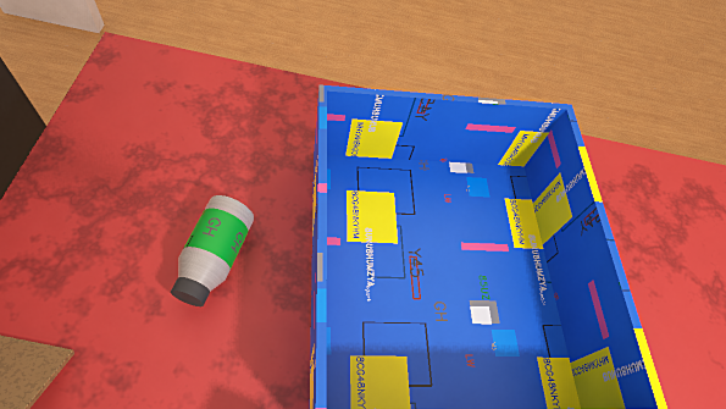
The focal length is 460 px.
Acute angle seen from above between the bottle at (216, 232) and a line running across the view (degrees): 74°
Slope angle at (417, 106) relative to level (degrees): 90°
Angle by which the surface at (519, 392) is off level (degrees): 0°
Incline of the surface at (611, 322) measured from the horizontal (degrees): 90°
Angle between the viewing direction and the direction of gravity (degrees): 34°
